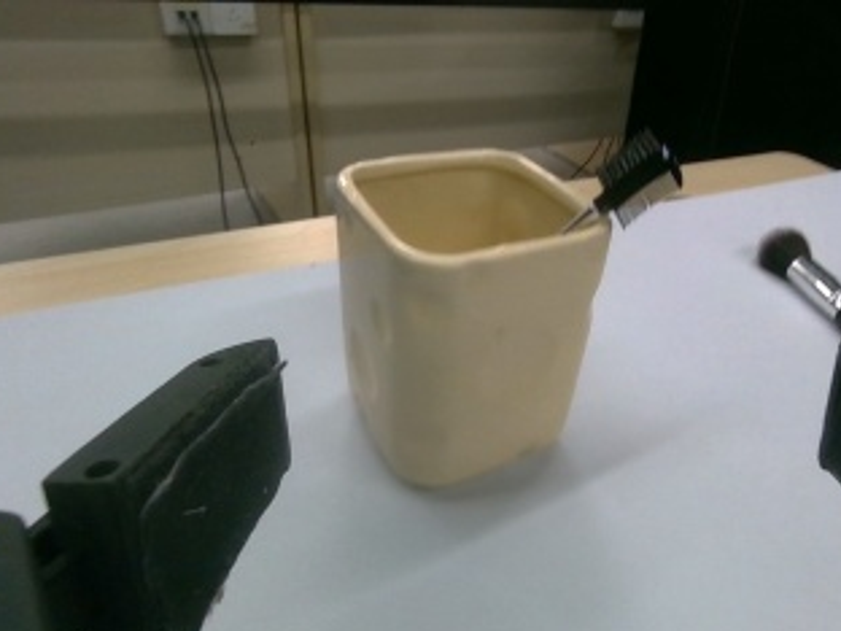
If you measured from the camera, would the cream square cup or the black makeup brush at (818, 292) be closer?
The cream square cup.
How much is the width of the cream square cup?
9.8 cm.
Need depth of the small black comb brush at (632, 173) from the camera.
18.8 cm.
